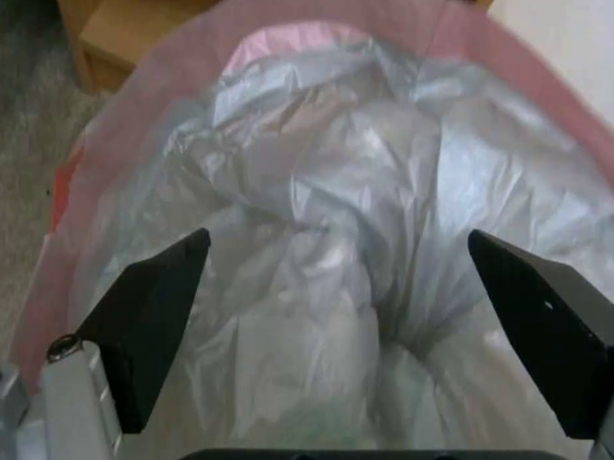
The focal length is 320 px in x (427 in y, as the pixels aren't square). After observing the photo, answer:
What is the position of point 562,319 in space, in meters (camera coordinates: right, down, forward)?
(0.064, 0.017, 0.080)

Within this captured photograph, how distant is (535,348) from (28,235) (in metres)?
0.451

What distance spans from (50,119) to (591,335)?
1.668 ft

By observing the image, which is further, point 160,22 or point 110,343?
point 160,22

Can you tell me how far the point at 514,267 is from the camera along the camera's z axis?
0.097 metres

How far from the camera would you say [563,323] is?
0.260ft

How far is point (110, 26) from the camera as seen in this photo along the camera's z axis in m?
0.375

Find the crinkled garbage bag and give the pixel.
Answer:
[335, 212]

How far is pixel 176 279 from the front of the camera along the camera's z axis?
0.319ft

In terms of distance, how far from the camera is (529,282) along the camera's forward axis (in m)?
0.090

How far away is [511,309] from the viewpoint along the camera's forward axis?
0.324 ft

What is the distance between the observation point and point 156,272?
9.2 cm

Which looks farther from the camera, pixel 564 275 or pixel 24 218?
pixel 24 218

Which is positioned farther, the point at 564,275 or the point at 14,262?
the point at 14,262

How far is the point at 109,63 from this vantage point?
38.6 cm

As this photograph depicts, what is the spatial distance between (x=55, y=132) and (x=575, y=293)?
495mm

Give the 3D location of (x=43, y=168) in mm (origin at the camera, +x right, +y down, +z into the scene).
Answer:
(-307, -54, 375)
